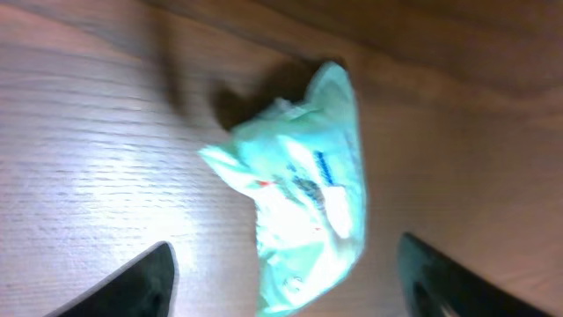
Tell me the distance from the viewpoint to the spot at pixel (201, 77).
Seen from the camera, the spot at pixel (201, 77) lies at a depth of 12.4 cm.
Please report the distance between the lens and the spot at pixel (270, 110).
The spot at pixel (270, 110) is at a depth of 13.6 cm.
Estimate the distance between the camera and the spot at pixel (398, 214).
The depth of the spot at pixel (398, 214) is 20.0 cm.
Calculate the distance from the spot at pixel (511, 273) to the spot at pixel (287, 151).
The real-world distance between the spot at pixel (511, 273) and the spot at pixel (287, 151) is approximately 32.1 cm.
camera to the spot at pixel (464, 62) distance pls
The depth at the spot at pixel (464, 62) is 16.6 cm.
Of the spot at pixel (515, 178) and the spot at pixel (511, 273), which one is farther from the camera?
Out of the spot at pixel (511, 273) and the spot at pixel (515, 178), the one further from the camera is the spot at pixel (511, 273).
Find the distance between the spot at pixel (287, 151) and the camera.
The spot at pixel (287, 151) appears at a camera distance of 11.4 cm.
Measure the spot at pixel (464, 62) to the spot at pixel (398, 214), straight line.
From the spot at pixel (464, 62) to the spot at pixel (398, 214) it is 10.4 cm.
